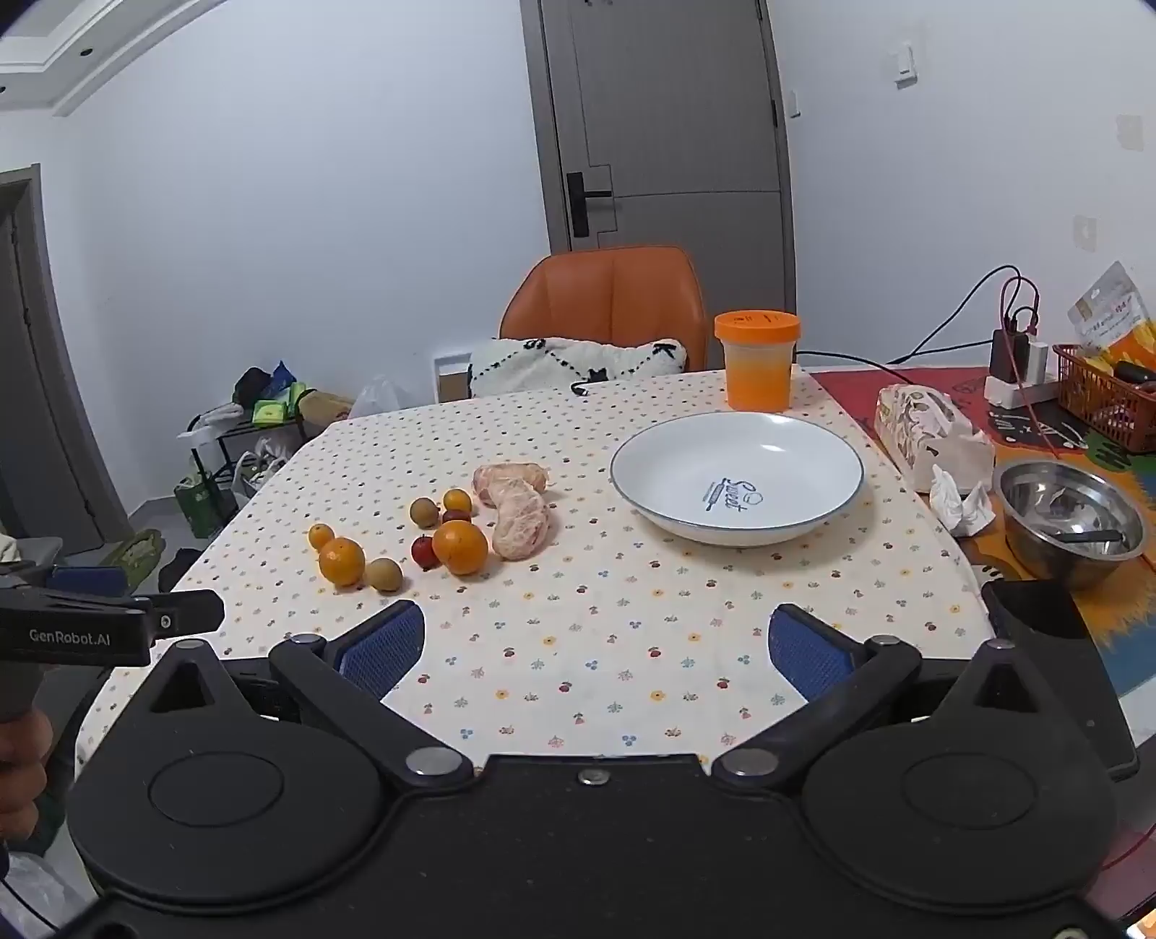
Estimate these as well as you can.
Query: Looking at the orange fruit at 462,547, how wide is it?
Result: 43 mm
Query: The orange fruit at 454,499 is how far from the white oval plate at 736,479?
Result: 247 mm
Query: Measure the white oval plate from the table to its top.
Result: 39 mm
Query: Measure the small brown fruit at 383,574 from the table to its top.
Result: 21 mm
